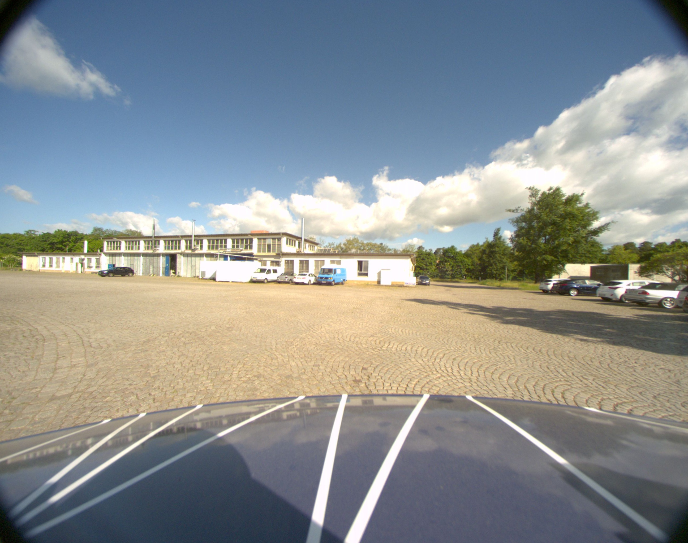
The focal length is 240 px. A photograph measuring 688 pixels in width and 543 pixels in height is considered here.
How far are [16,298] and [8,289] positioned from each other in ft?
26.1

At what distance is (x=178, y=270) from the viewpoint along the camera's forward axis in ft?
138

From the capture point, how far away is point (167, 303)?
36.4ft

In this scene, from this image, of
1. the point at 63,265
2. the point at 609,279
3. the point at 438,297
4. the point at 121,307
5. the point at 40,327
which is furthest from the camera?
the point at 63,265

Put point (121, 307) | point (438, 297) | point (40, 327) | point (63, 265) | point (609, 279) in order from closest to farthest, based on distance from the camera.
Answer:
point (40, 327) < point (121, 307) < point (438, 297) < point (609, 279) < point (63, 265)

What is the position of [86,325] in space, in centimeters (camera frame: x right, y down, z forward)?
(-738, 148, 689)

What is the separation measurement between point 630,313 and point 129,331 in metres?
21.1

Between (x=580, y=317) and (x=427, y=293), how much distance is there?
1259cm

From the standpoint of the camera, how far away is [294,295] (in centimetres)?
1605

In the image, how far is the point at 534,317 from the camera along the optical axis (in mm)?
11353

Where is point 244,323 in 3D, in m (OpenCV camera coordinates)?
(-3.02, 1.48, 7.23)

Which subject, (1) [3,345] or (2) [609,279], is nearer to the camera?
(1) [3,345]

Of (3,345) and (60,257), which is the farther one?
(60,257)

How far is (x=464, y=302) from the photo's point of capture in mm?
17014

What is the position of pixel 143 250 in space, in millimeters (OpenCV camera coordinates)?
(-37777, -4397, 45280)

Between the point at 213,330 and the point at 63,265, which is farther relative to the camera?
the point at 63,265

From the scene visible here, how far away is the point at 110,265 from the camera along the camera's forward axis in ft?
156

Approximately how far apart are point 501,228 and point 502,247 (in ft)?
16.2

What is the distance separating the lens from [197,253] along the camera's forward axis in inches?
1641

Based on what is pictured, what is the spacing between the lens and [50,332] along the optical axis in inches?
246

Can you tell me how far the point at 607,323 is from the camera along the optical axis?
984 centimetres

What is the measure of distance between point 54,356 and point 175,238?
152 feet

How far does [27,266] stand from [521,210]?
4225 inches
